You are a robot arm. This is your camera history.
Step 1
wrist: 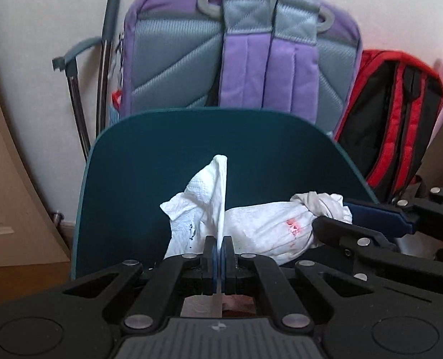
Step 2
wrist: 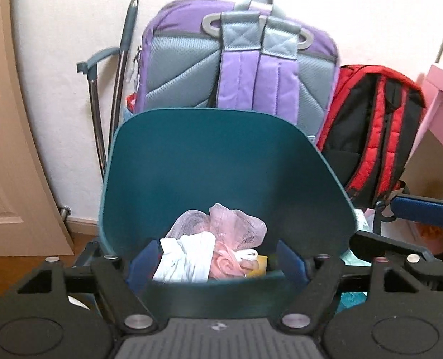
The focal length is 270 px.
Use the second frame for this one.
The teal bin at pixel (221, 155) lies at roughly three hundred sixty-six millimetres from the camera.
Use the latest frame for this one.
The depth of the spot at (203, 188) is three hundred ninety-one millimetres.
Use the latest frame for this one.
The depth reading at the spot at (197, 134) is three hundred forty-three millimetres.
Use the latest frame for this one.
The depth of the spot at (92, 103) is four hundred sixty-eight millimetres.
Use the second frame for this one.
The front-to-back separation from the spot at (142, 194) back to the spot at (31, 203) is two hundred seventy-three millimetres.
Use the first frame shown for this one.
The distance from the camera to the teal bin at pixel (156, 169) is two hundred eighty-two millimetres.
